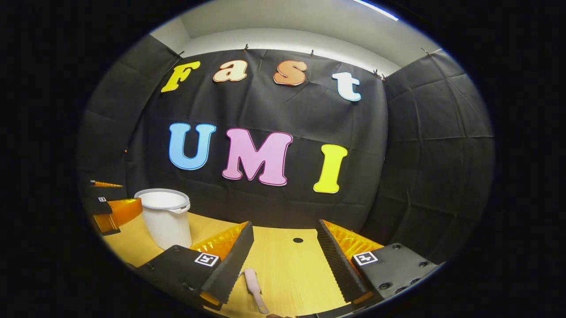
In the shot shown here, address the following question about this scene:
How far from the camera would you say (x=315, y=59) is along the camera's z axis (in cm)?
71.8

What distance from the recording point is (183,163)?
0.632 meters

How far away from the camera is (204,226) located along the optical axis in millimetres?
552

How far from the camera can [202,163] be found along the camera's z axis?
25.67 inches

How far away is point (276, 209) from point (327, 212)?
0.948ft

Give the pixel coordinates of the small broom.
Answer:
(254,282)

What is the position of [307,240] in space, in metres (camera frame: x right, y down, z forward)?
(0.121, 0.442, 0.605)

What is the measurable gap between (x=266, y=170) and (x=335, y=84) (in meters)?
0.736

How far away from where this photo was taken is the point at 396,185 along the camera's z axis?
62.0 centimetres

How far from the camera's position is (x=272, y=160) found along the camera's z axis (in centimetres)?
68.1

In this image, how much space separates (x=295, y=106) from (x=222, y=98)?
1.336ft

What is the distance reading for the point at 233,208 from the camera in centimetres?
67.4

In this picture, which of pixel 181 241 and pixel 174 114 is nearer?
pixel 181 241

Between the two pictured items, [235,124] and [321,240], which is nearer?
[321,240]

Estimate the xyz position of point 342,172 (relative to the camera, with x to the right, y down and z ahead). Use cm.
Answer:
(32.5, 6.2, 72.8)

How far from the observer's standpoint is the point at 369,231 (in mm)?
694

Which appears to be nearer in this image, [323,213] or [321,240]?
[321,240]

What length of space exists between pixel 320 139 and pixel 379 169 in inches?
17.80
